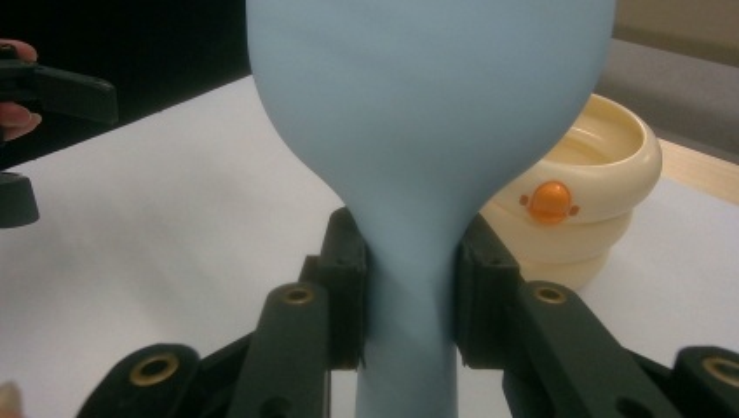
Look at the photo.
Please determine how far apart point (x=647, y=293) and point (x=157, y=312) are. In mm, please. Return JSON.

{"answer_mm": 311}

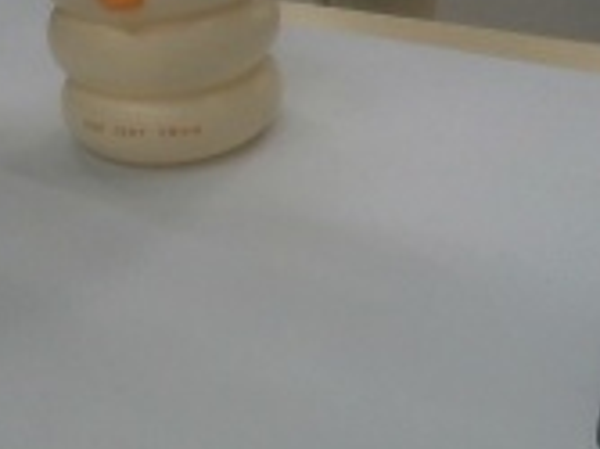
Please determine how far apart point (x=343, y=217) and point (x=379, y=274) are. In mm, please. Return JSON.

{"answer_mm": 38}

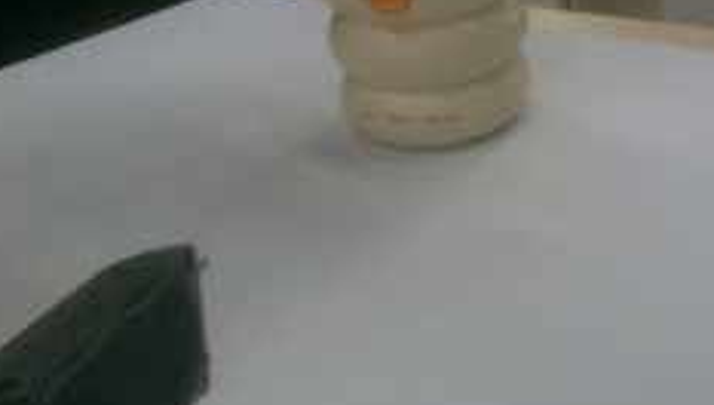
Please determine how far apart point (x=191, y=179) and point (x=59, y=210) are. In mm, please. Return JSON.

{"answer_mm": 66}

